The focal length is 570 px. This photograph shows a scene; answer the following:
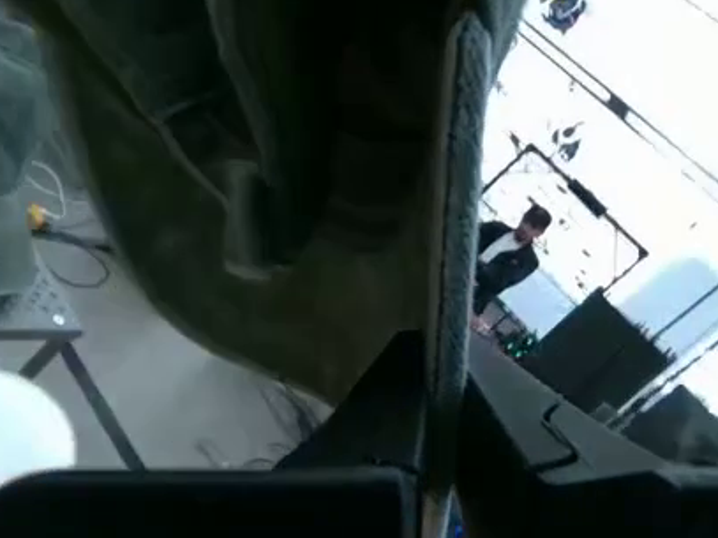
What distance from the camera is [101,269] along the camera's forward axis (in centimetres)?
256.1

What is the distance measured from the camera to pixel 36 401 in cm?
34.2

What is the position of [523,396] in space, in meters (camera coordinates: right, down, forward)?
(0.022, 0.017, 0.075)

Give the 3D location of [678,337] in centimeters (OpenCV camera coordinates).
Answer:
(178.7, 38.5, 311.7)

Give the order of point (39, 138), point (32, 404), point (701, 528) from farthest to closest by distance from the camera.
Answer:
point (39, 138), point (32, 404), point (701, 528)

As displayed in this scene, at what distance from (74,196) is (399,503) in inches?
125.92

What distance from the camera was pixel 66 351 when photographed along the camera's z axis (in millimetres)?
2003

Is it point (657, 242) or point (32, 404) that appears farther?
point (657, 242)

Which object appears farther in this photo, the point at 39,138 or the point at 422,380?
the point at 39,138

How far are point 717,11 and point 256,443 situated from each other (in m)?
3.43

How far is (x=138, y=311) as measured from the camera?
254.5 cm

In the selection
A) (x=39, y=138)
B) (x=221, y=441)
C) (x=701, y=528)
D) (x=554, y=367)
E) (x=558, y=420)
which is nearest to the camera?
(x=701, y=528)

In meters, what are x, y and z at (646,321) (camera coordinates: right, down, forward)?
(1.635, 0.301, 3.173)

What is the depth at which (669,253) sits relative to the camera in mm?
3188

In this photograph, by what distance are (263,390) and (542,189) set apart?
201.9 cm

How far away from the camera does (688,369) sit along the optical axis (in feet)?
10.17

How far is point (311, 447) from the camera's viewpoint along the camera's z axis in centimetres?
6.3

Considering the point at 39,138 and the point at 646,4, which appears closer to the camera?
the point at 39,138

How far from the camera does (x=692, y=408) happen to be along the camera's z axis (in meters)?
2.71

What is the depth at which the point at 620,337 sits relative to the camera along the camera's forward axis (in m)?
3.06

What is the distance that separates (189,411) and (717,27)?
3483 mm

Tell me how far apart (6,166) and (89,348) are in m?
1.91

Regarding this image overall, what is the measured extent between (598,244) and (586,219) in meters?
0.16
